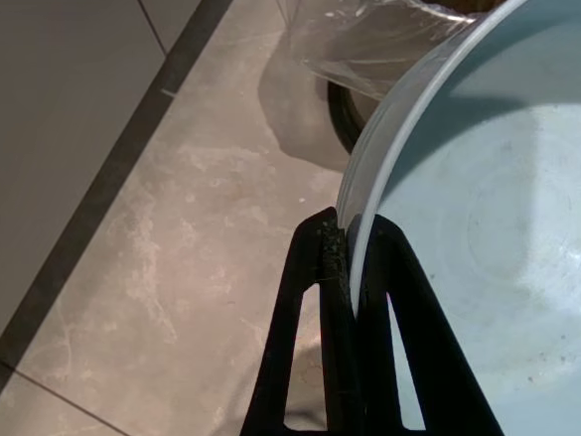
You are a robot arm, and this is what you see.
Looking through the camera, the point at 325,8 is about 481 millimetres away.
Of the point at 255,112 and the point at 574,270, the one farther from the camera is the point at 255,112.
The point at 13,231 appears at a camera distance of 538 millimetres.
The point at 276,69 and the point at 34,428 differ in depth, and the closer of them is the point at 34,428.
